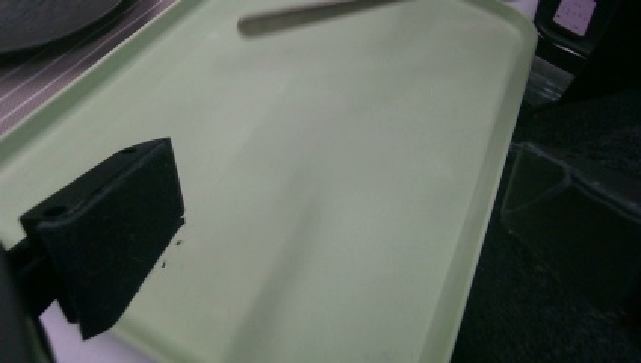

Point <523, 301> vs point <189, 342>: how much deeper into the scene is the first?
Point <523, 301> sits deeper in the scene than point <189, 342>, by 4.5 cm.
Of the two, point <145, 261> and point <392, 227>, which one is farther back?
When point <145, 261> and point <392, 227> are compared by camera distance, the farther is point <392, 227>.
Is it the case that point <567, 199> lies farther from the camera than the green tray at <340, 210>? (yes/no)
no
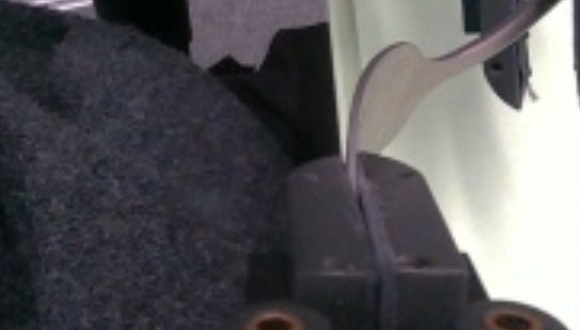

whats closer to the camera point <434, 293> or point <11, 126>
Checking point <434, 293> against point <11, 126>, the one with less depth is point <434, 293>.
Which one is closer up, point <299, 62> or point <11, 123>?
Of point <299, 62> and point <11, 123>, the lower depth value goes to point <11, 123>.
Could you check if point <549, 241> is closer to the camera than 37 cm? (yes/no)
yes
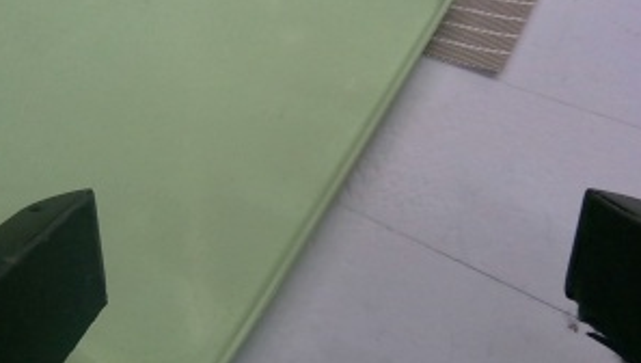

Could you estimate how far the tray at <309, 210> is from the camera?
The tray at <309, 210> has a depth from the camera of 19.7 cm.
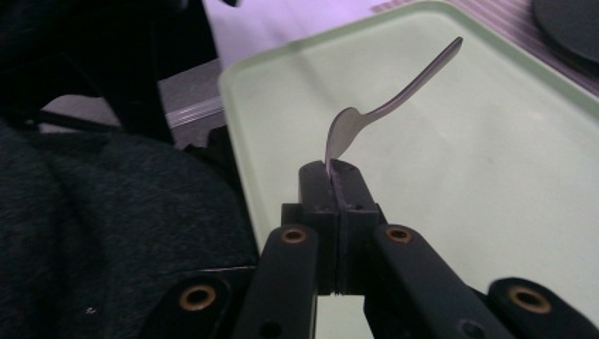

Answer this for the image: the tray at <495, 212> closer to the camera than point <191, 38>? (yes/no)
yes
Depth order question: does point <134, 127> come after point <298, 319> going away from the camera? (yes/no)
yes
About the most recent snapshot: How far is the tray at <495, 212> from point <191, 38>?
The vector from the tray at <495, 212> to point <191, 38> has a length of 134.9 cm.
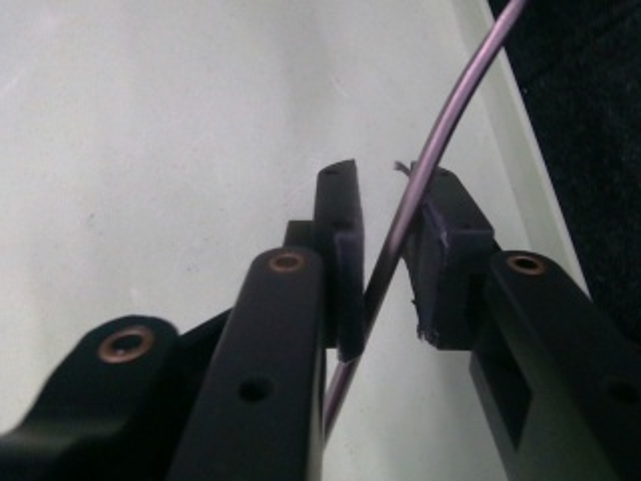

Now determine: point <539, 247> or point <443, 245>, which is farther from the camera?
Of point <539, 247> and point <443, 245>, the one with the larger depth is point <539, 247>.
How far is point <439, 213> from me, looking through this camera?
Point <439, 213> is at a depth of 8.3 cm.
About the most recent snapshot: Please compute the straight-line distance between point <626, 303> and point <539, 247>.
Point <539, 247> lies at a distance from point <626, 303> of about 4.9 cm.
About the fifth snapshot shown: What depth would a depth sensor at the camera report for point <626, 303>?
The depth at point <626, 303> is 16.1 cm.
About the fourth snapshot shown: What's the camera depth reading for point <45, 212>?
The camera is separated from point <45, 212> by 17.0 cm.
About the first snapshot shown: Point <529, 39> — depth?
The z-distance from the camera to point <529, 39> is 29.5 cm.
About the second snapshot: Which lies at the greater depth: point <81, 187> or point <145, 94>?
Seen from the camera, of point <81, 187> and point <145, 94> the further one is point <145, 94>.
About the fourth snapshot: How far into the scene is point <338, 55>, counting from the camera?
Along the camera's viewing axis, point <338, 55> is 32.6 cm out.
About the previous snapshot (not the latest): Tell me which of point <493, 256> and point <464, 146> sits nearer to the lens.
Of point <493, 256> and point <464, 146>, nearest the camera position is point <493, 256>.
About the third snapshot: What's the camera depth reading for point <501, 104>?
Judging by eye, point <501, 104> is 21.9 cm from the camera.
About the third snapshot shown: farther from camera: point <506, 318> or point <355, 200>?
For point <506, 318> versus point <355, 200>, the deeper object is point <355, 200>.
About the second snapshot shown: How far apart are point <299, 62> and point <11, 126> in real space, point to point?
distance from point <299, 62> to point <11, 126> is roughly 19.2 cm
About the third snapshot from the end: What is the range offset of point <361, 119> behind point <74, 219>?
The camera's distance to point <361, 119> is greater than its distance to point <74, 219> by 14.2 cm.
